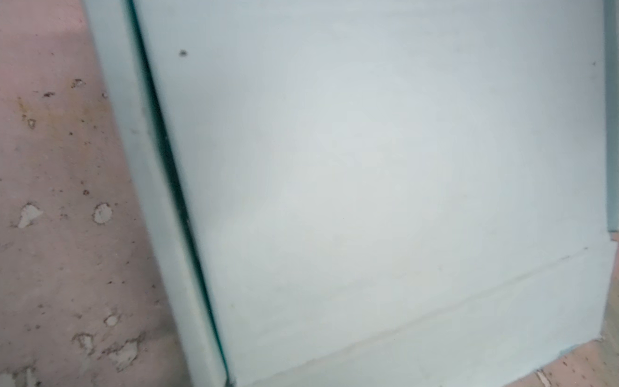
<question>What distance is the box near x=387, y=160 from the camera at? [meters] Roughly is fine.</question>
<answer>0.09 m.</answer>
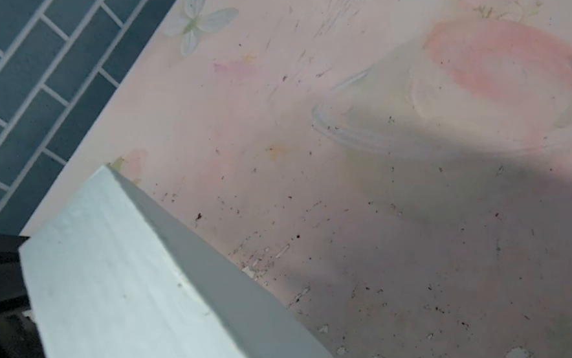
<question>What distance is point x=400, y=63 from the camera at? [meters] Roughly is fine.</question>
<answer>0.44 m.</answer>
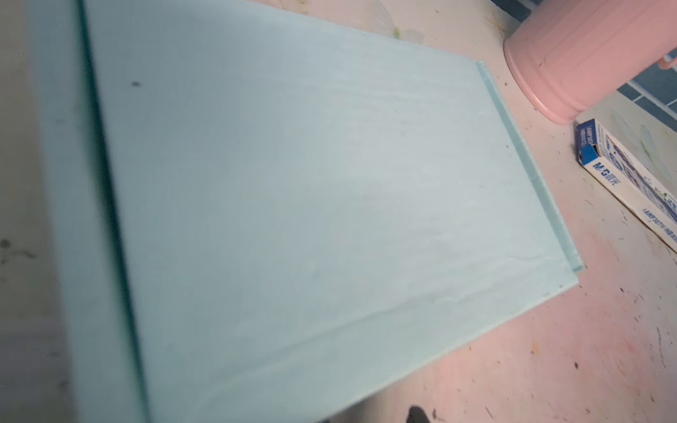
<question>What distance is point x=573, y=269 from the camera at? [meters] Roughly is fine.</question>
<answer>0.12 m.</answer>
